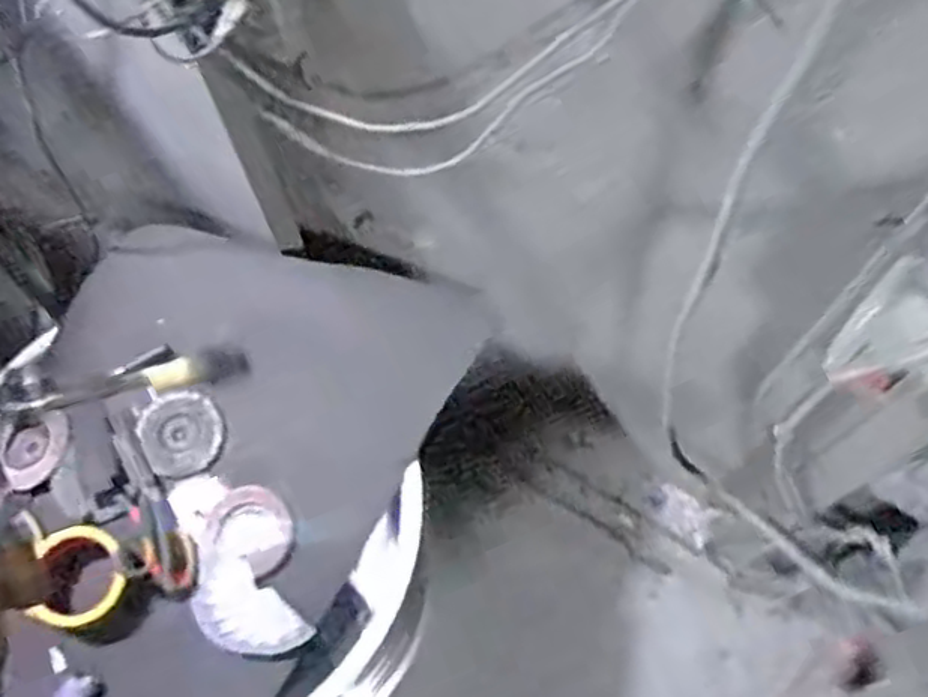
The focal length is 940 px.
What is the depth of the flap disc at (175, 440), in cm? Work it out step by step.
Edge pixels: (135, 433), (226, 433)
Actual span ≈ 9.6 cm
Span in pixels = 226 - 135 = 91 px
Depth = focal length · actual span / span in pixels = 940 · 9.6 / 91 = 99.2 cm
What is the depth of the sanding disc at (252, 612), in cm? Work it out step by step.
Edge pixels: (211, 558), (300, 646)
Actual span ≈ 12.1 cm
Span in pixels = √((300 - 211)² + (646 - 558)²) = 125 px
Depth = focal length · actual span / span in pixels = 940 · 12.1 / 125 = 91.0 cm
